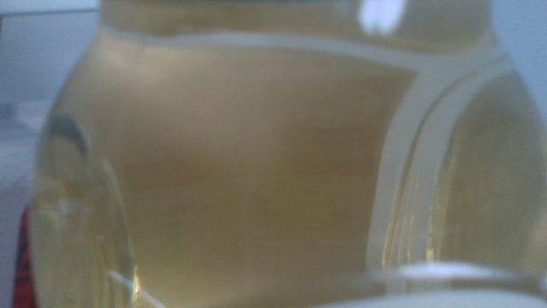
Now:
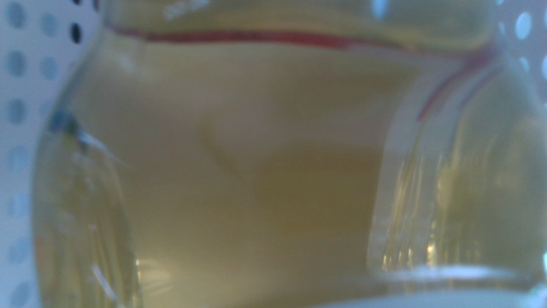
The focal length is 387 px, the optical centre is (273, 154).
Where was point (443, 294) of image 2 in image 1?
on the gripper
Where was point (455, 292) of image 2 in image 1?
on the gripper
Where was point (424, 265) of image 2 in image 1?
on the gripper
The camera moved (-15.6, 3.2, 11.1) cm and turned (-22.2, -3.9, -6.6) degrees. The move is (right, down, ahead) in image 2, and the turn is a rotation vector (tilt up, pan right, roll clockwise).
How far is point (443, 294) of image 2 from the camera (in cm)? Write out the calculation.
Same point in image 1: it moves with the camera, so can't triangulate
Estimated depth ≈ 7.8 cm
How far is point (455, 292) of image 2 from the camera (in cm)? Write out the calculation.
Same point in image 1: it moves with the camera, so can't triangulate
Estimated depth ≈ 7.8 cm
